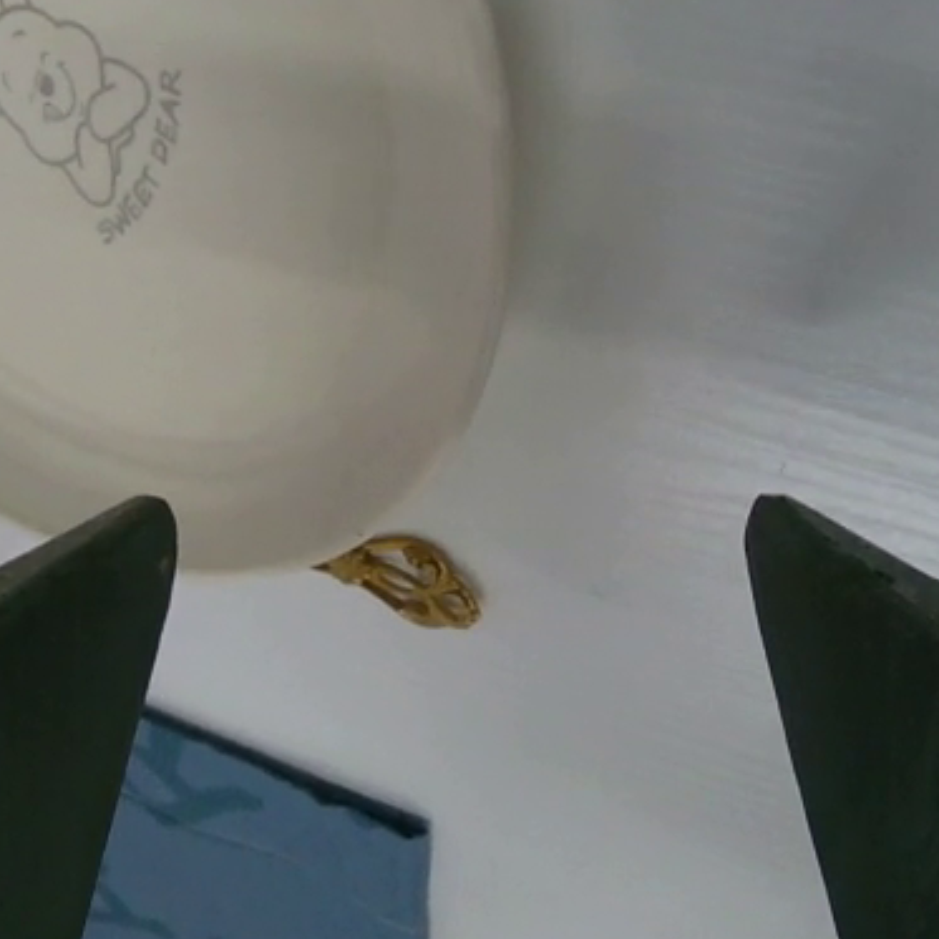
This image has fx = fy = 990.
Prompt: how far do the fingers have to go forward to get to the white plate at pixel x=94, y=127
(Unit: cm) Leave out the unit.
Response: 8

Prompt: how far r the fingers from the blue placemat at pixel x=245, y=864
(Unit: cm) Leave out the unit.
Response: 24

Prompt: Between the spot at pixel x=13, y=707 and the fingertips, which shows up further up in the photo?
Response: the fingertips

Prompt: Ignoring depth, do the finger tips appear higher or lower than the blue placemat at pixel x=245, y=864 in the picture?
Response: higher

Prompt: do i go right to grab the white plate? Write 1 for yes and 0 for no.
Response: 0

